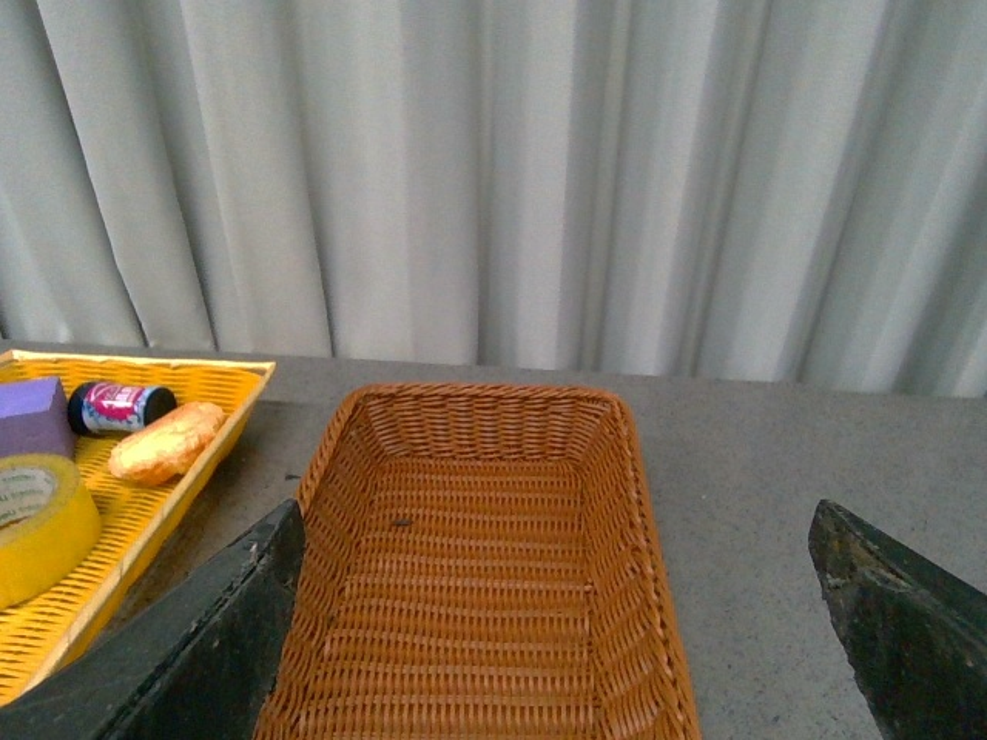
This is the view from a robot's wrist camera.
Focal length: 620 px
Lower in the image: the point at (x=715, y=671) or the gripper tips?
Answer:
the point at (x=715, y=671)
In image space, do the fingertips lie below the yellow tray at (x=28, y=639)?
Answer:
no
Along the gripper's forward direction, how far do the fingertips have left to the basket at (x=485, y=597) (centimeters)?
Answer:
20.4
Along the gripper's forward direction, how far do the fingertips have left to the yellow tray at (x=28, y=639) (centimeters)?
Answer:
17.5
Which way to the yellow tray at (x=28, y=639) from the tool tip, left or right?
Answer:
left
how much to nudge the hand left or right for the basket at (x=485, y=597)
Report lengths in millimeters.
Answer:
left 15
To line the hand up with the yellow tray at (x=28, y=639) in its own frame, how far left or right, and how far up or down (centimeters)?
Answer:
left 30.5 and down 26.8
